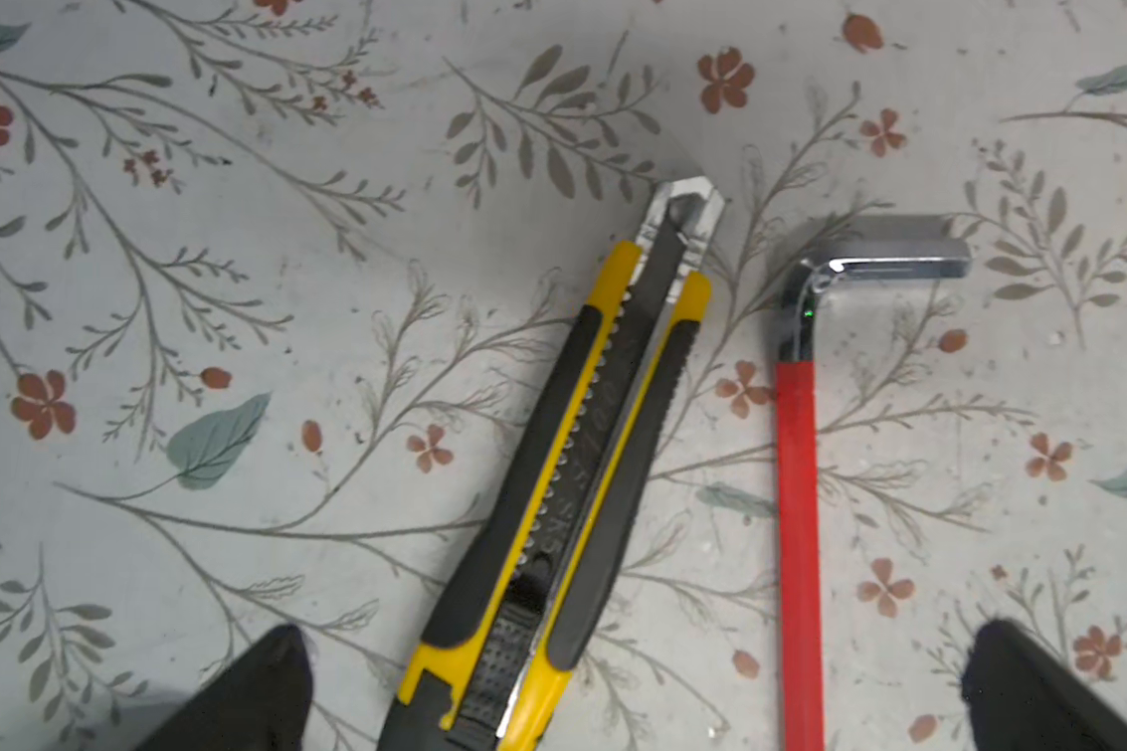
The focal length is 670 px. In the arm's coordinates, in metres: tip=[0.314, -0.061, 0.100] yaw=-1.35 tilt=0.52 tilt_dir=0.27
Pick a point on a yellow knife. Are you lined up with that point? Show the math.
Yellow knife: at (571, 498)
Going straight down, the gripper lands at: (640, 510)
Offset right in the image ≈ -0.018 m
Offset up in the image ≈ 0.003 m
Image right, in the arm's axes = (cos(yaw), sin(yaw)) = (cos(-1.35), sin(-1.35)) = (0.219, -0.976)
Image up, in the arm's axes = (-sin(yaw), cos(yaw)) = (0.976, 0.219)
Move = offset right × image right + offset up × image up = -0.018 × (0.219, -0.976) + 0.003 × (0.976, 0.219) = (-0.001, 0.018) m
Goal = tip + move = (0.314, -0.061) + (-0.001, 0.018) = (0.313, -0.043) m
Length of the move = √((-0.001)² + 0.018²) = 0.018 m
Lined up (within 0.02 m)? 0.018 < 0.02, so yes
